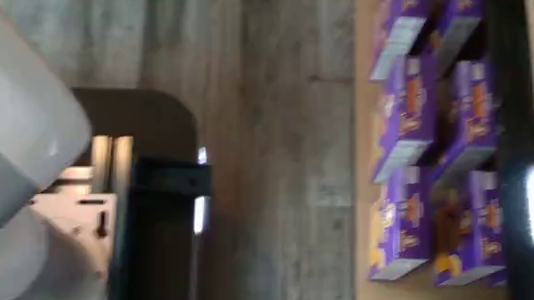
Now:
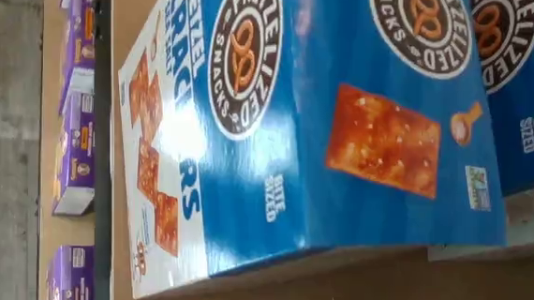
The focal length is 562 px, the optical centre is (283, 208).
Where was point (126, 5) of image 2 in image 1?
out of view
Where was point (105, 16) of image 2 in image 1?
[515, 113]
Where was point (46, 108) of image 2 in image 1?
[359, 177]
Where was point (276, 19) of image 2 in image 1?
out of view
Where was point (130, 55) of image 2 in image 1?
out of view
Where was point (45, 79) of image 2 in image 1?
[357, 150]
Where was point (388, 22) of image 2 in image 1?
out of view
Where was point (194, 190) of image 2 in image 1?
out of view
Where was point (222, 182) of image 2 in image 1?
out of view
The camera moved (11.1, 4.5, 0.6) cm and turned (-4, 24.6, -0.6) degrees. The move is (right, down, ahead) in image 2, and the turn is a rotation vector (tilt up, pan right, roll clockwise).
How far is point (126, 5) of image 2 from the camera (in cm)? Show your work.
In image 1: out of view, so can't triangulate
Depth by eye ≈ 37.0 cm
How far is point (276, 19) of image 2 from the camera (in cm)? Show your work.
In image 1: out of view, so can't triangulate
Depth by eye ≈ 16.9 cm
